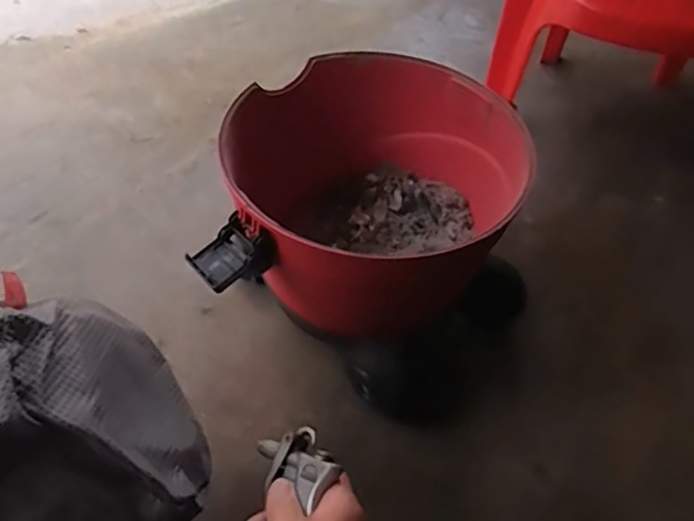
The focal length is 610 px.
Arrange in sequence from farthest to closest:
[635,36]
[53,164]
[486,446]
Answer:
[53,164]
[635,36]
[486,446]

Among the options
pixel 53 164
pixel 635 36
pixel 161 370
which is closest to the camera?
pixel 161 370

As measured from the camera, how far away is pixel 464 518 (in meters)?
0.693

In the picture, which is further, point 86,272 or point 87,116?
point 87,116

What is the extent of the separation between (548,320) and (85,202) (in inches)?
30.23

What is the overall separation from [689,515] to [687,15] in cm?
78.7

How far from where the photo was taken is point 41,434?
0.363 metres

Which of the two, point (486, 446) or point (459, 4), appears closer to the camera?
point (486, 446)

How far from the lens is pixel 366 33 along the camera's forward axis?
1508mm

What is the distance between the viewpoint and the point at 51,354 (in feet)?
1.294

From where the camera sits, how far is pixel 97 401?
399 millimetres

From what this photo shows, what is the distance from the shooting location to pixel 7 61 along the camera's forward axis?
171.4 centimetres

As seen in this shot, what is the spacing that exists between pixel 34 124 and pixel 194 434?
3.457 ft

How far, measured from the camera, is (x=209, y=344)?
32.76 inches

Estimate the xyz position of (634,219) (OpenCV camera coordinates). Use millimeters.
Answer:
(500, -72, 1063)

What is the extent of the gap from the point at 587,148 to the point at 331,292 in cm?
75.8

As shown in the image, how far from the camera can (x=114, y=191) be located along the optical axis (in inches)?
41.64

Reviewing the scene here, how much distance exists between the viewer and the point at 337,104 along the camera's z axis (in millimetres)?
853

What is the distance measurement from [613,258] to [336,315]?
0.565 m

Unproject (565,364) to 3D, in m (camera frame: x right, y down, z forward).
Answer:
(0.289, 0.138, 0.810)

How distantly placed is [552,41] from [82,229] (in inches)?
41.76

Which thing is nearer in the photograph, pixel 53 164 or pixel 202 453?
pixel 202 453

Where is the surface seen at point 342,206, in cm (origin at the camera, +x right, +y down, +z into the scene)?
(-0.6, -8.0, 90.4)
